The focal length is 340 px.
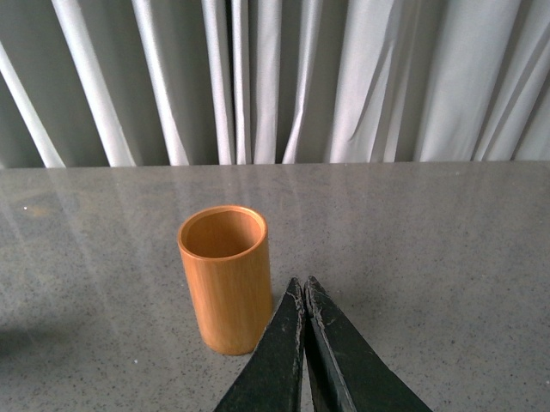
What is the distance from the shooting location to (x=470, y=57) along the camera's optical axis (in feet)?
1.857

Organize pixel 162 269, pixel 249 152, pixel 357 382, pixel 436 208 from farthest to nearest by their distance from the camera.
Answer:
pixel 249 152
pixel 436 208
pixel 162 269
pixel 357 382

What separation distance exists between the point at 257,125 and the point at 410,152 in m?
0.322

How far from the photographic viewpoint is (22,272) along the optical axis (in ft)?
1.482

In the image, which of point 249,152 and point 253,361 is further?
point 249,152

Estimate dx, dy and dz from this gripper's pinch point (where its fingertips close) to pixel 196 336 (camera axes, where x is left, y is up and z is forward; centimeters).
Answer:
(9.2, -11.3, 26.5)

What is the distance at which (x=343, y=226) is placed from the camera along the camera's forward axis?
20.59 inches

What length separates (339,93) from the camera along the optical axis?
0.630m

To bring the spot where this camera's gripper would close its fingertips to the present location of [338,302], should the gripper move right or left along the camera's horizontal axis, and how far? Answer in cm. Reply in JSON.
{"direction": "right", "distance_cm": 6.6}

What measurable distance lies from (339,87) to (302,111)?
7.8cm

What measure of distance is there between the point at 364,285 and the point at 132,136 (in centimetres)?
52.9

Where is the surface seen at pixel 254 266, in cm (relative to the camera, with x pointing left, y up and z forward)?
(1.7, -4.9, 29.3)

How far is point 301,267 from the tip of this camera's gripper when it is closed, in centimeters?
35.4

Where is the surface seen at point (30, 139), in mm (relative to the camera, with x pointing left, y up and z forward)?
(506, 145, 701)

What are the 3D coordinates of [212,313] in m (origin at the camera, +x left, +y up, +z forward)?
(0.057, -0.096, 0.314)

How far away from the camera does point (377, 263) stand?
0.453 m

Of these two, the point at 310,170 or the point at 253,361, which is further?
the point at 310,170

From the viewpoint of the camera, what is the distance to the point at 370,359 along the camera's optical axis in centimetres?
6.7

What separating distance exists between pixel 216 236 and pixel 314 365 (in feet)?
0.896

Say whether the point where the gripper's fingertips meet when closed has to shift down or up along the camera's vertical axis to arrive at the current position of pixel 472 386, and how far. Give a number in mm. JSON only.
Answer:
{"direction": "down", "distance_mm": 142}

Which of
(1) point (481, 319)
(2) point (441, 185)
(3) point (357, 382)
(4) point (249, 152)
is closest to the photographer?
(3) point (357, 382)

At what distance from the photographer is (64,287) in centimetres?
42.8

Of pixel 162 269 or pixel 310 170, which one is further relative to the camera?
pixel 310 170

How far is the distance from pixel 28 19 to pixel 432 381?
0.797m

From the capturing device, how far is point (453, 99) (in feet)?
2.014

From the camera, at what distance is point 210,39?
56.7 cm

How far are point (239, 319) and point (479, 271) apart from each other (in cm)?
31.9
